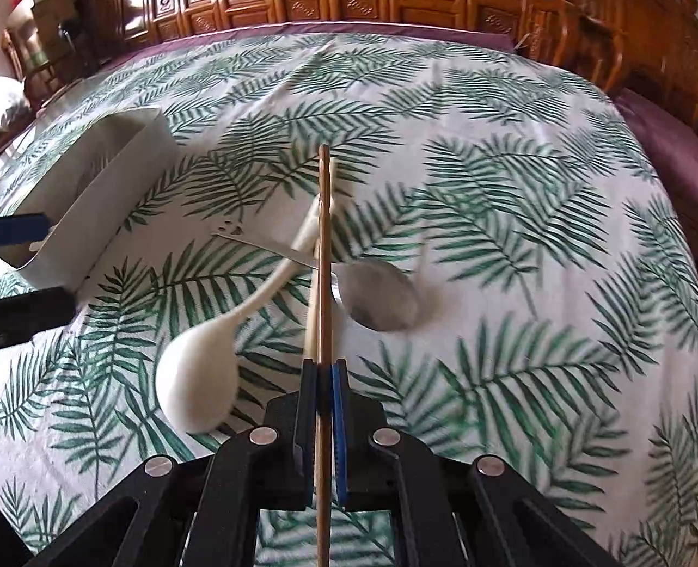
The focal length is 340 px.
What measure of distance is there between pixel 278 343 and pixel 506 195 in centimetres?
20.6

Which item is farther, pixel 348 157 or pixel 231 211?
pixel 348 157

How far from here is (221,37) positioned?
94.3 centimetres

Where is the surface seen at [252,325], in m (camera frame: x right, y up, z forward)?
(-0.057, -0.025, 0.192)

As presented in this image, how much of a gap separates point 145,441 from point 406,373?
155mm

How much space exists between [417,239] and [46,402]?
29.8cm

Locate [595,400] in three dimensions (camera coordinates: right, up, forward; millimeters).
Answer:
(151, -69, 154)

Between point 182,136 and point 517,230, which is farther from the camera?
point 182,136

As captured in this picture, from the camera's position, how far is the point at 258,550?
0.12m

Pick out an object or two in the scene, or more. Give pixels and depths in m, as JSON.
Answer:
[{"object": "brown wooden chopstick", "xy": [323, 270], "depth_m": 0.147}]

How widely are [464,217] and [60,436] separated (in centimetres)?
33.0

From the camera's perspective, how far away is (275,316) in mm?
195

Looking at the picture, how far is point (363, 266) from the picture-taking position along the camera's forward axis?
203mm

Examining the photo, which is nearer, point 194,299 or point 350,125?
point 194,299

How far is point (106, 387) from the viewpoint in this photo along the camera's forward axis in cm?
16.9

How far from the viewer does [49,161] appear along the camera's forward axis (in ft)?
1.18

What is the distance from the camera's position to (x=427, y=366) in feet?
0.57

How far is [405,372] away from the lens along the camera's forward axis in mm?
174
